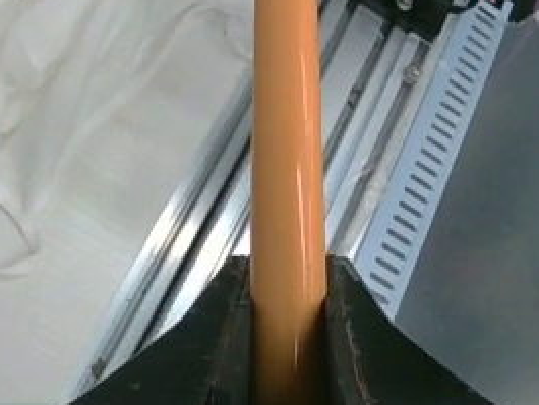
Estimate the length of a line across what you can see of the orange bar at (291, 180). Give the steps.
Actual size ≈ 1.1 cm
Edge pixels: (255, 180), (322, 180)
Size in the image = 322 - 255 = 67 px
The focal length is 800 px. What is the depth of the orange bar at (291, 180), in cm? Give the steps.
Distance = focal length * actual size / size in the image = 800 * 1.1 / 67 = 13.1 cm
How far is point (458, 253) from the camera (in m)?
0.532
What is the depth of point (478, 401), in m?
0.081
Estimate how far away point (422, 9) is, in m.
0.576
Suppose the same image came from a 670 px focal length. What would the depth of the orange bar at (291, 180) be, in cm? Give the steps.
Distance = focal length * actual size / size in the image = 670 * 1.1 / 67 = 11.0 cm
